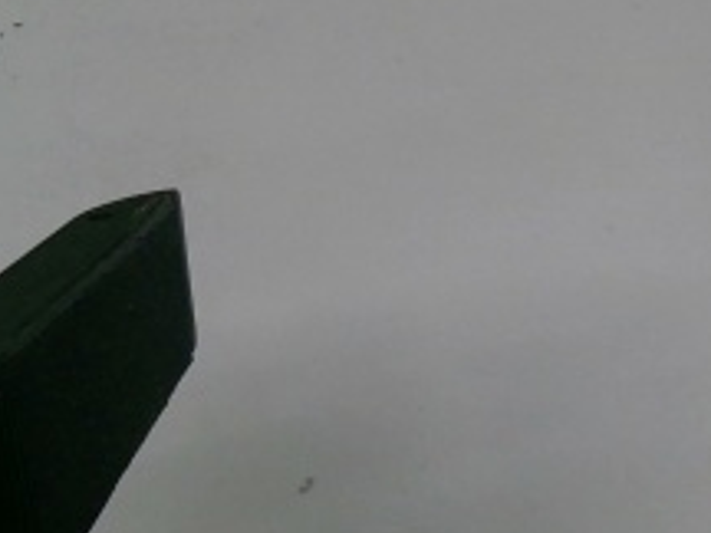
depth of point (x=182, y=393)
191 millimetres
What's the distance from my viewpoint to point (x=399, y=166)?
242 millimetres
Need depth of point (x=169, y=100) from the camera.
254 millimetres
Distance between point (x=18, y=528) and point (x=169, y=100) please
207 millimetres
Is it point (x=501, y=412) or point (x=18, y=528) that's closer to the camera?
point (x=18, y=528)
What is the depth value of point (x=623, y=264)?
221 millimetres
